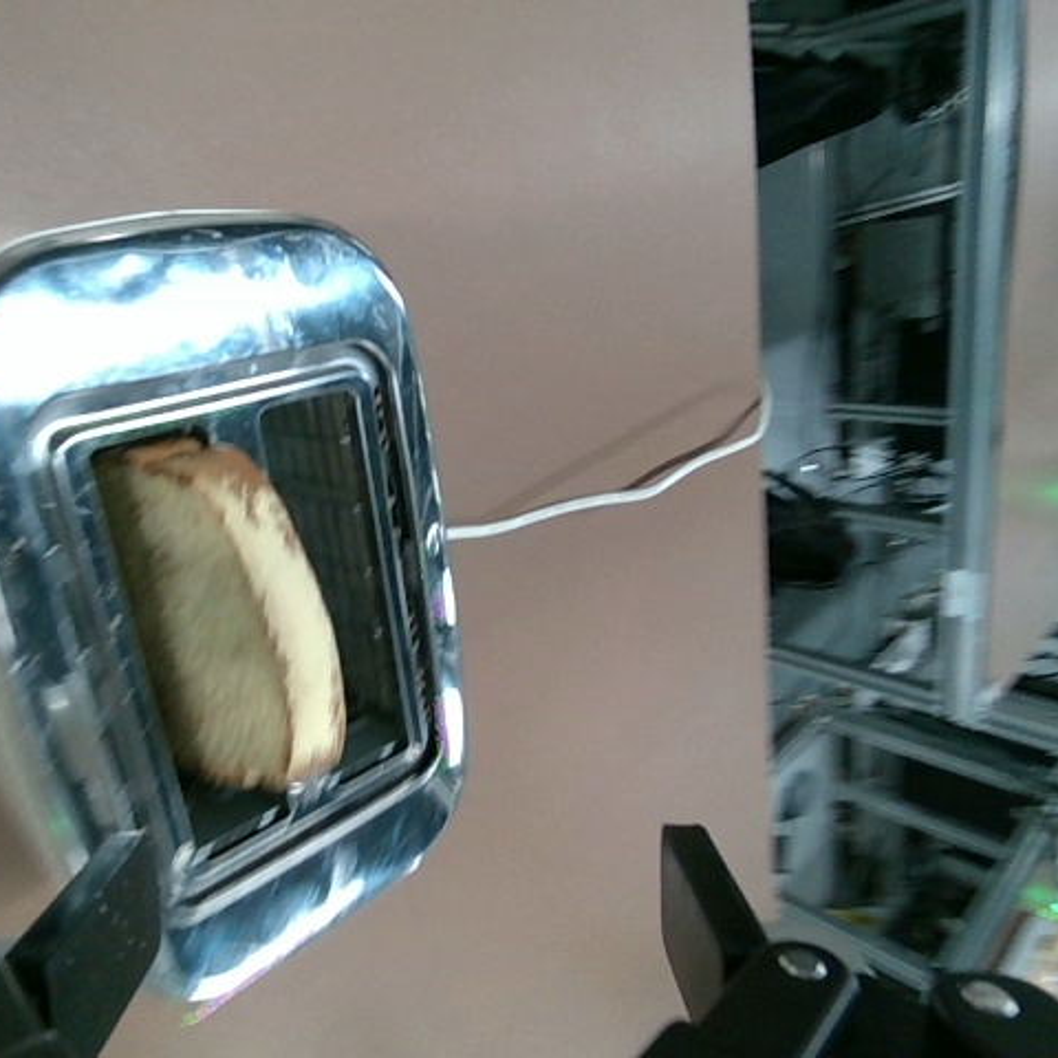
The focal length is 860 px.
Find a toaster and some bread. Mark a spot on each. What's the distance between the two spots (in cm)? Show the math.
Toaster: at (250, 331), depth ≈ 24.9 cm
Bread: at (234, 629), depth ≈ 23.6 cm
Difference across the image ≈ 8.6 cm
Depth difference = 24.9 − 23.6 = 1.3 cm
Straight-line distance = √(difference across the image² + depth difference²) = √(8.6² + 1.3²) = 8.7 cm
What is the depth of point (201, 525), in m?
0.230
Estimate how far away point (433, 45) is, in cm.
48.9
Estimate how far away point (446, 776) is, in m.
0.336
